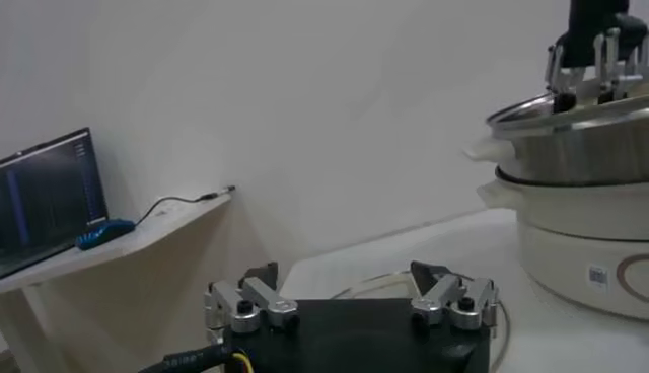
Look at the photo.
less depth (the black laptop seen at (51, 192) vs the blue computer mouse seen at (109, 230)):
The blue computer mouse
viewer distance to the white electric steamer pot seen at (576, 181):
12 in
